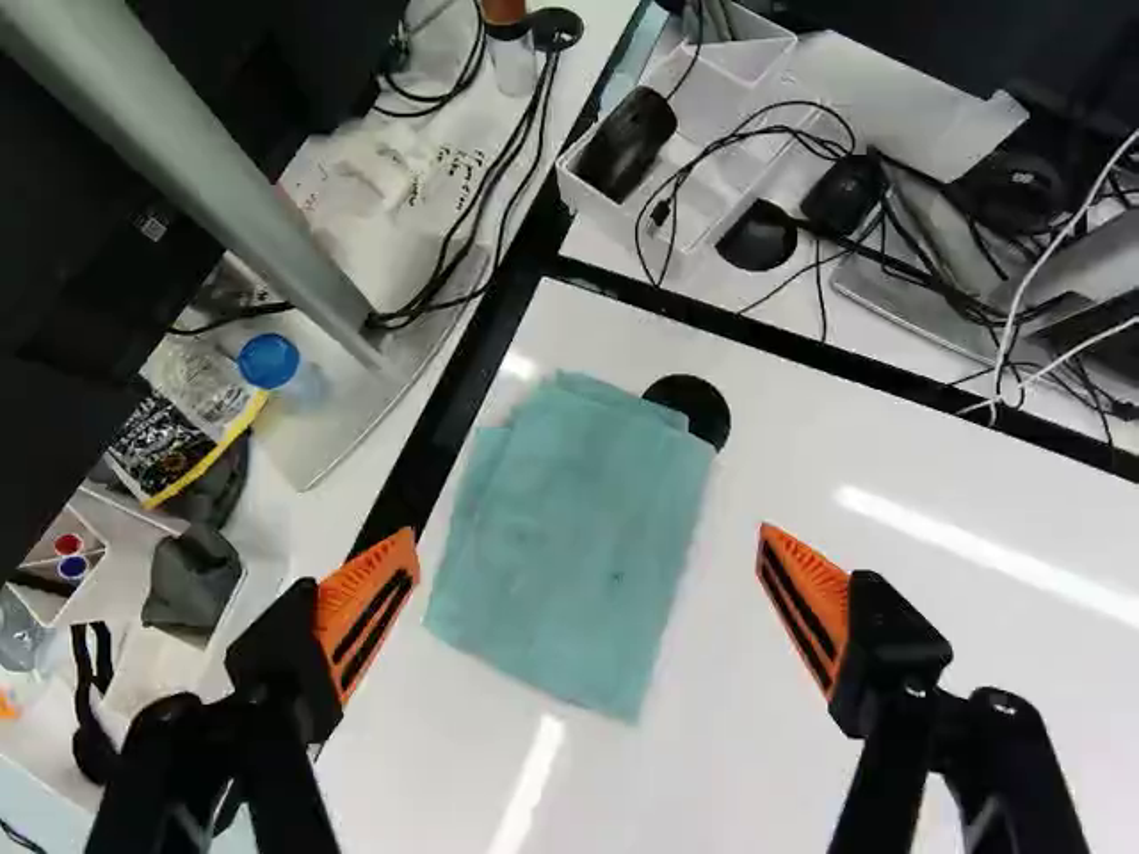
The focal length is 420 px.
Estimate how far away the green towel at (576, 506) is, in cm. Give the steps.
Physical size ≈ 25.7 cm
Edges: (525, 681), (613, 386)
Size in pixels = √((613 − 525)² + (681 − 386)²) = 308 px
Distance = focal length × physical size ÷ size in pixels = 420 × 25.7 ÷ 308 = 35.0 cm
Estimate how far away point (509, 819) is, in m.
0.320
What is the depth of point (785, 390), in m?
0.403
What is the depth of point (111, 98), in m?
0.153
